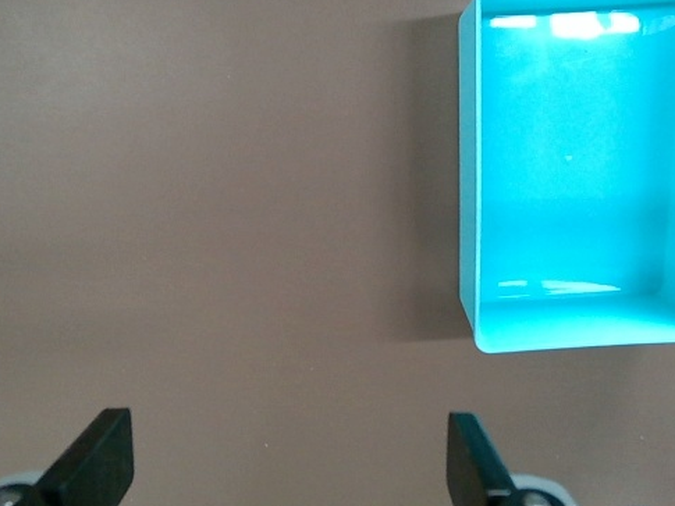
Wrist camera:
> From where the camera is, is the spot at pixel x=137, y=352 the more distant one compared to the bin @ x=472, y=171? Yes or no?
yes
